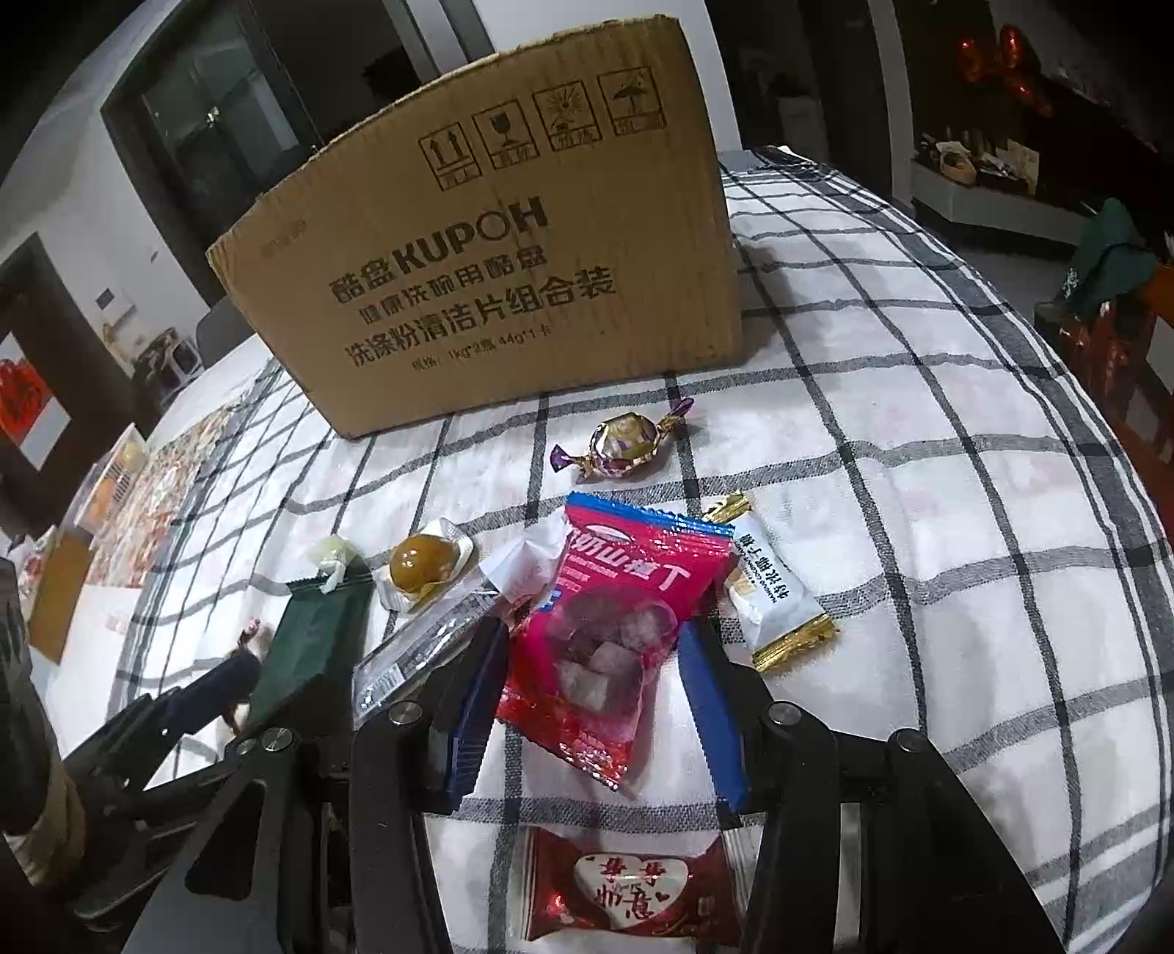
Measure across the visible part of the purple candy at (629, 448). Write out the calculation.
Actual size ≈ 2.1 cm
Opposite edges: (614, 417), (639, 467)
Apparent size = sqrt((639 - 614)^2 + (467 - 417)^2) = 56 px
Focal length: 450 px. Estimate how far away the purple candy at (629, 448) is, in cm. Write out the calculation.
Depth = focal length * actual size / apparent size = 450 * 2.1 / 56 = 16.9 cm
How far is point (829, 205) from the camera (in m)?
0.282
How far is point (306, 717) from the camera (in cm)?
11.2
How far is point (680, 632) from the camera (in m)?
0.115
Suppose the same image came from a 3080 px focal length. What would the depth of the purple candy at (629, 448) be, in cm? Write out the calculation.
Depth = focal length * actual size / apparent size = 3080 * 2.1 / 56 = 115.5 cm
